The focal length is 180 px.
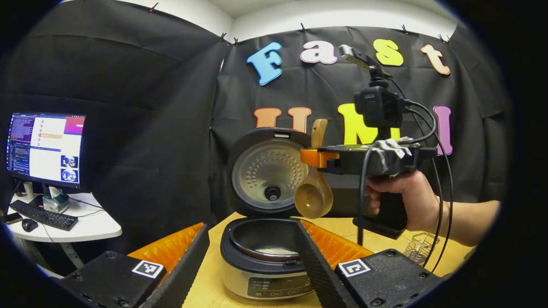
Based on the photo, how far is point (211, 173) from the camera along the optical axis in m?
0.981

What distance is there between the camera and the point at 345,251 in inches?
3.58

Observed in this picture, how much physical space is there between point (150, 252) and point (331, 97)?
3.022 ft

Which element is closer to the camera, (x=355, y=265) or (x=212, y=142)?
(x=355, y=265)

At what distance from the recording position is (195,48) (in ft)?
2.755

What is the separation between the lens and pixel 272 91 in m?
0.936

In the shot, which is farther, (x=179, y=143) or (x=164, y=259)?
(x=179, y=143)

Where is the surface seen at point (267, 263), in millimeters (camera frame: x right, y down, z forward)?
(-5, 184, 216)

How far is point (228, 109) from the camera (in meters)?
0.985

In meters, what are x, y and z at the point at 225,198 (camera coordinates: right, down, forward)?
(-0.269, 0.287, 0.934)

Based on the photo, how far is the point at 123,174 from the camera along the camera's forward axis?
62.2 cm

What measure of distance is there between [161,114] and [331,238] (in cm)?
95.5

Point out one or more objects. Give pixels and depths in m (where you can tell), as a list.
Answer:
- table (212, 299)
- open rice cooker (264, 249): 0.386 m
- wooden spoon (314, 193)

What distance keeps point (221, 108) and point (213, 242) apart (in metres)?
0.831

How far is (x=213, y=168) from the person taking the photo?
3.205 ft

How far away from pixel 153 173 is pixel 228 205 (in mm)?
459

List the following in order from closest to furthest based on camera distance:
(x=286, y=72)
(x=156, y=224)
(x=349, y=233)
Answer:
(x=349, y=233) < (x=156, y=224) < (x=286, y=72)

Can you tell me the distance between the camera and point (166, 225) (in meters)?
0.761
